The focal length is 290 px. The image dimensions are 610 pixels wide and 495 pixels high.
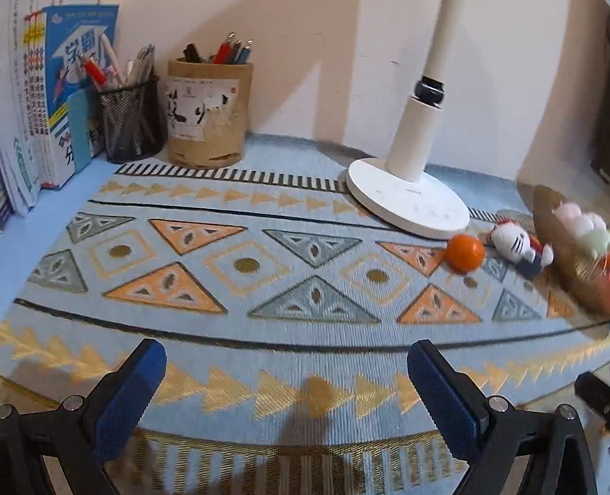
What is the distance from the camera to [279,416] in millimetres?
126

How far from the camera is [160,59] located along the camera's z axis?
0.927 ft

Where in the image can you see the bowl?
(571, 264)

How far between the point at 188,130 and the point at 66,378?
0.253 metres

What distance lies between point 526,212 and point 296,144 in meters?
0.426

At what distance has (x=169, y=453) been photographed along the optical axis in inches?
3.84

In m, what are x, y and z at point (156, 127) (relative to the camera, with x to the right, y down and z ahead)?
(-0.181, -0.152, 0.306)

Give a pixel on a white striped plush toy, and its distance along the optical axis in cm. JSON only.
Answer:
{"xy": [512, 240], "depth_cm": 25.9}

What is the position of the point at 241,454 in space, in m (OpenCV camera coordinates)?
(-0.028, 0.095, 0.107)

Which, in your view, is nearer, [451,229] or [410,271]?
[410,271]

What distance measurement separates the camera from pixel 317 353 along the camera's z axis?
0.159 meters

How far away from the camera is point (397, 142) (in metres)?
0.320

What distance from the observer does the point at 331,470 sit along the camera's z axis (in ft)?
0.352

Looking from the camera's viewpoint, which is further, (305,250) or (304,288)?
(305,250)

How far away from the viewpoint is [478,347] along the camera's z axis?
7.07 inches

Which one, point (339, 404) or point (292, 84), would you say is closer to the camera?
point (339, 404)

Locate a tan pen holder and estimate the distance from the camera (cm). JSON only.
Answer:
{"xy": [208, 113], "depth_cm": 25.9}

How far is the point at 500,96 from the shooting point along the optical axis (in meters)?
0.327

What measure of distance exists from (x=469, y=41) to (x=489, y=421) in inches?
17.21

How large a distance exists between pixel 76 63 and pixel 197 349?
0.321 metres

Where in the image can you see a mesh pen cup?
[130, 125]
